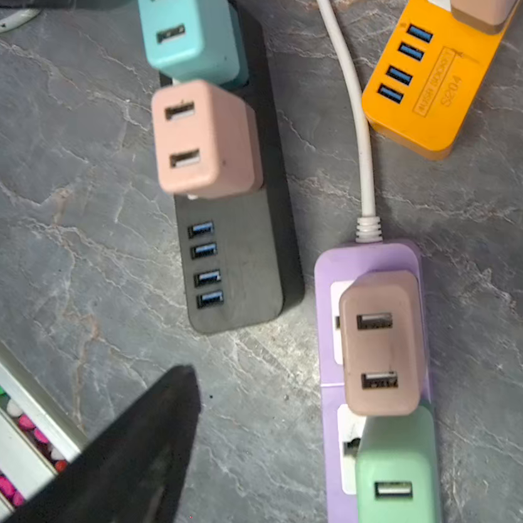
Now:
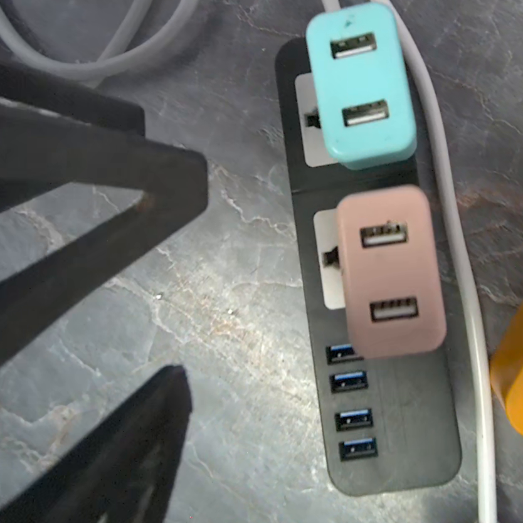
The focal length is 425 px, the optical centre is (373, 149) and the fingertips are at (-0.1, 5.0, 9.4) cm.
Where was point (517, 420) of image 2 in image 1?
[371, 111]
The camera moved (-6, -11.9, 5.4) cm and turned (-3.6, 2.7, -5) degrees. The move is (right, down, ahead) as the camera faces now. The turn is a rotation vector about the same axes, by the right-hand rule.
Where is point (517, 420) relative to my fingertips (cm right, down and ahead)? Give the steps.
In image 1: (371, 111)
Lens distortion: small
Corrected for the turn = (371, 111) rotated by (3.6, -2.7, 5) degrees = (355, 83)
Parallax in y = 83 − 420 = -337 px
Pixels from centre = 83 − 149 = -66 px
Depth = (focal length × move down − pixels from centre × move ahead) ÷ parallax = (425 × (-11.9) − (-66) × 5.4) ÷ (-337) = (-5057.5 − (-356.4)) ÷ (-337) = -4701.1 ÷ (-337) = 13.9 cm
Right of the camera ≈ 4.7 cm
Down from the camera ≈ 8.3 cm
From the fingertips = (right, down, depth) − fingertips = (4.7, 8.3, 13.9) − (-0.1, 5.0, 9.4) = (4.8, 3.3, 4.5) cm
Between the fingers? no
